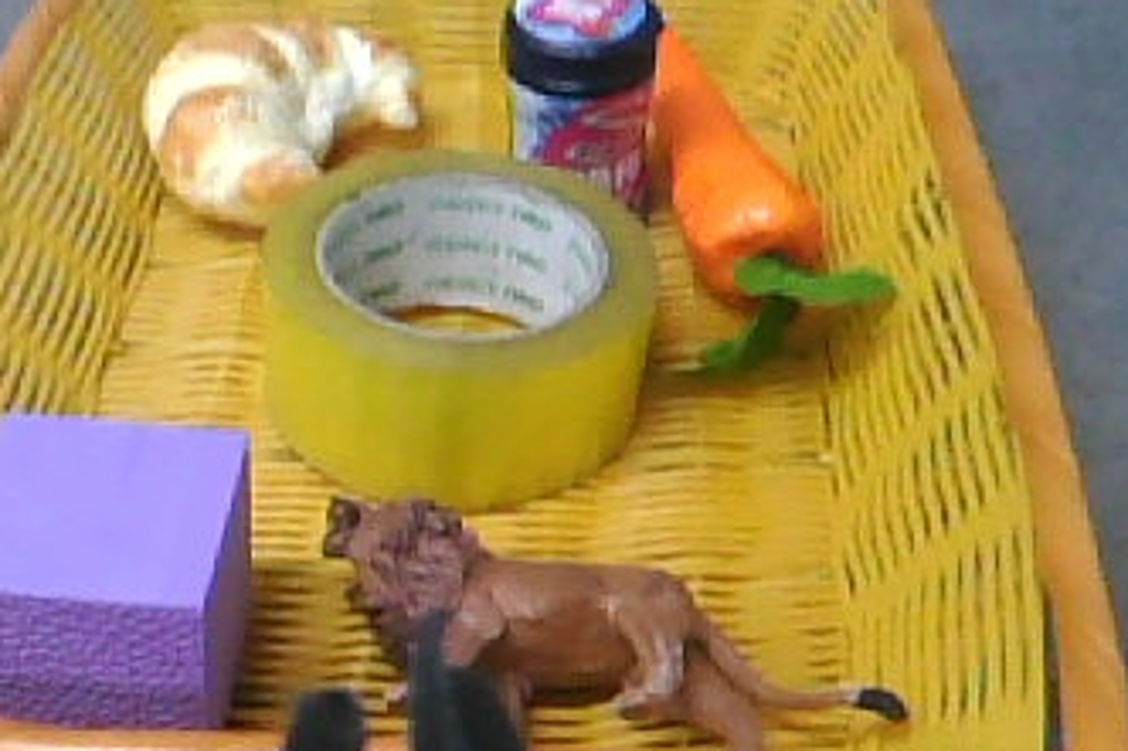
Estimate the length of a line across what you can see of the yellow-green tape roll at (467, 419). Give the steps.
Physical size: about 10.3 cm
Edges: (266, 329), (650, 329)
Size in the image = 650 - 266 = 384 px
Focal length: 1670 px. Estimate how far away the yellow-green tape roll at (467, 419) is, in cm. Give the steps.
Depth = focal length * physical size / size in the image = 1670 * 10.3 / 384 = 44.8 cm
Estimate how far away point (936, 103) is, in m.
0.493
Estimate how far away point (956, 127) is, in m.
0.480
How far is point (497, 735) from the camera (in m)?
0.103
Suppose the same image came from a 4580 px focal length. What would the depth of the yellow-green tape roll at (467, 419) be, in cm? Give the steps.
Depth = focal length * physical size / size in the image = 4580 * 10.3 / 384 = 122.8 cm
